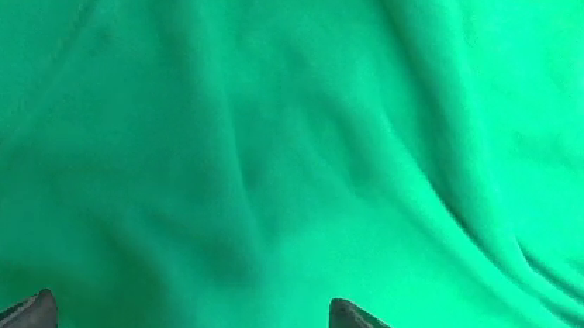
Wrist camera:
Input: How big is the sideways gap from the hand to the green cloth at 211,120, and which way in centimetres? Tell me briefly.
Output: For the green cloth at 211,120: 0.5 centimeters to the right.
Input: How much more forward travel do the fingers need to be level with the green cloth at 211,120 in centimetres? Tell me briefly.
Output: That'd be 5.2 centimeters.
